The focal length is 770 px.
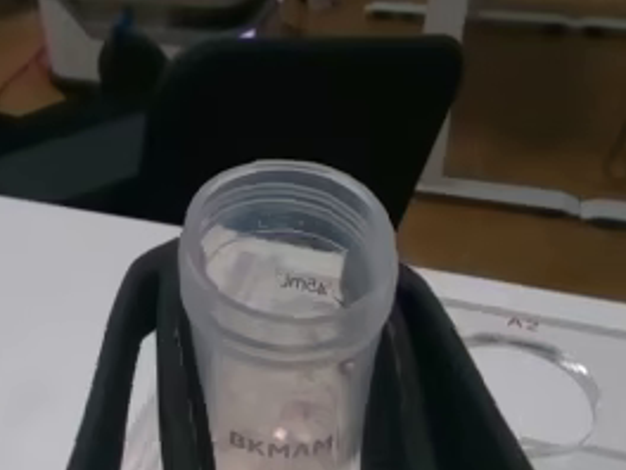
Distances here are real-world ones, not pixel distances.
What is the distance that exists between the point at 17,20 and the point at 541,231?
1.758m

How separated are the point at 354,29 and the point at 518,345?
2184 mm

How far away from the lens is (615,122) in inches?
73.72

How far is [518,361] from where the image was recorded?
243mm

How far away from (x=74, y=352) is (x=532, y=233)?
1350mm

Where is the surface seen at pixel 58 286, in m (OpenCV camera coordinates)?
(-0.092, 0.018, 0.270)

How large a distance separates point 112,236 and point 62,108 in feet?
2.382

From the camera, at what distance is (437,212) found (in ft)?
5.117

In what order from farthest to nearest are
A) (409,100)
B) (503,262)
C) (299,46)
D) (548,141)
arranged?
(548,141) → (503,262) → (409,100) → (299,46)

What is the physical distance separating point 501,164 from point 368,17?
90.5 centimetres

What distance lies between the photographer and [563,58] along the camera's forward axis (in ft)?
7.015

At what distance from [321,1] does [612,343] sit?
7.641 feet

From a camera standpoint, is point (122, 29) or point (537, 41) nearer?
point (122, 29)

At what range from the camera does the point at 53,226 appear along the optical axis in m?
0.301

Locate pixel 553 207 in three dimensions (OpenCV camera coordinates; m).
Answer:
(0.450, -0.047, 1.544)

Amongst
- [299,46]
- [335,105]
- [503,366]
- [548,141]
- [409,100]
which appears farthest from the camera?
[548,141]

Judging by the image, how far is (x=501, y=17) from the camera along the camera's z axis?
2347 millimetres

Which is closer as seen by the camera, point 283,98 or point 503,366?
point 503,366

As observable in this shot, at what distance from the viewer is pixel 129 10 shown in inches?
73.29

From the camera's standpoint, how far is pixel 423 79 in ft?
1.762

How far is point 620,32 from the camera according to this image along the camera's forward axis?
7.474 ft

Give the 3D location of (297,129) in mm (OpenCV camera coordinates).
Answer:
(-11, -63, 479)

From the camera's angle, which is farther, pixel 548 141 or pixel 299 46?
pixel 548 141
